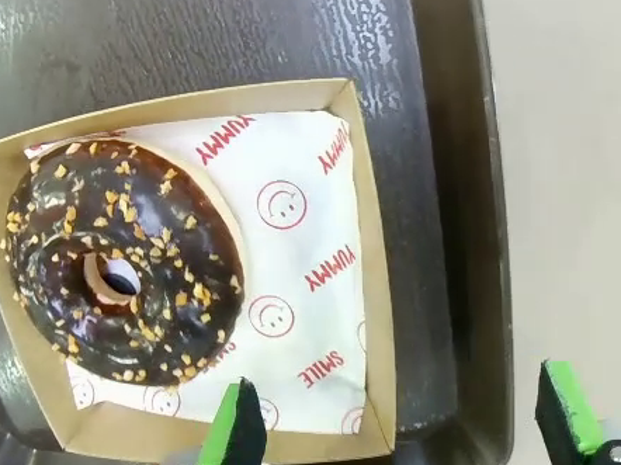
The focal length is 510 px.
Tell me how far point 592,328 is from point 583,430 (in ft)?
1.28

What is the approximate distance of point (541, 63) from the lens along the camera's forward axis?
1.189ft

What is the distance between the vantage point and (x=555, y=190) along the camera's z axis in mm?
392

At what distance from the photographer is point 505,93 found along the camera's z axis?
1.222 ft

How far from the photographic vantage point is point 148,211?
13.7 centimetres

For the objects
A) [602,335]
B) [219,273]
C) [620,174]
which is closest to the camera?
[219,273]

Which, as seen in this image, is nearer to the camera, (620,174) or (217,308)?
(217,308)

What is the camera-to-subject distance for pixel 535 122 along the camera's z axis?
37.7cm

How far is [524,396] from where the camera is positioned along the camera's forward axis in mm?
454

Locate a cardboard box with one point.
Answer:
(375, 309)

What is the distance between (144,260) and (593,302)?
16.64 inches

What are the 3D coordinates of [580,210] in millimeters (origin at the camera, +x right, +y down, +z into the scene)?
(232, -20, 396)

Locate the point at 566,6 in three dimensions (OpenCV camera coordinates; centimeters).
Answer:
(20.4, -18.4, 34.6)

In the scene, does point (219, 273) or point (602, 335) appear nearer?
point (219, 273)

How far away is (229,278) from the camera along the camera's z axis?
137 millimetres

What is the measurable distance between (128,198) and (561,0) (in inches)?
14.59

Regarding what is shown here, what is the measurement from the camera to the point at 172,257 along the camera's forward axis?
5.38 inches

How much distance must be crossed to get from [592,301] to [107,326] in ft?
1.39
